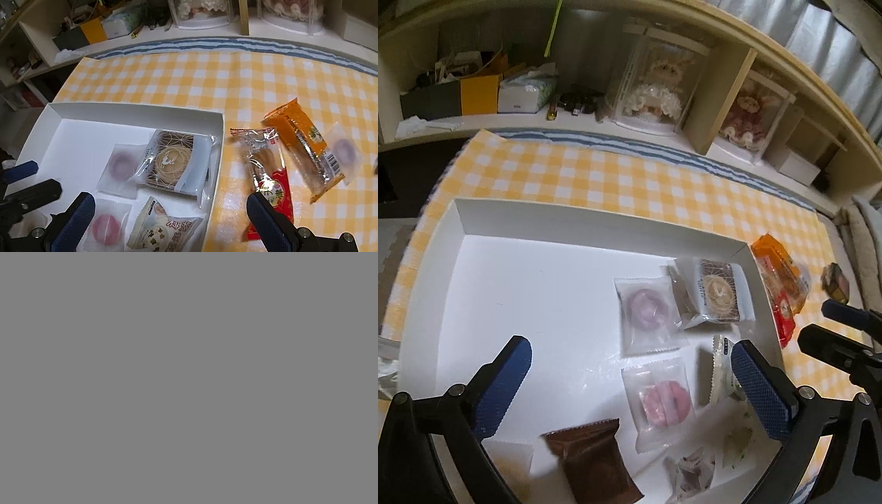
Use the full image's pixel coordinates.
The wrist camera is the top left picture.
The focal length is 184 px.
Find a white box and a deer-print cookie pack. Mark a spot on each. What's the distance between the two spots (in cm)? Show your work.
White box: pixel (128, 112), depth ≈ 23.5 cm
Deer-print cookie pack: pixel (174, 163), depth ≈ 18.7 cm
Difference across the image ≈ 8.4 cm
Depth difference = 23.5 − 18.7 = 4.8 cm
Distance = √(difference across the image² + depth difference²) = √(8.4² + 4.8²) = 9.7 cm
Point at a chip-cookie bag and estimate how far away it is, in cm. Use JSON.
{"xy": [167, 230], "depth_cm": 15.5}
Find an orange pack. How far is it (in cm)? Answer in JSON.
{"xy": [301, 141], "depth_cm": 16.5}
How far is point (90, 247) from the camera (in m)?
0.184
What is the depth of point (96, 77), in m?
0.353
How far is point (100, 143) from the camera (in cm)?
25.9
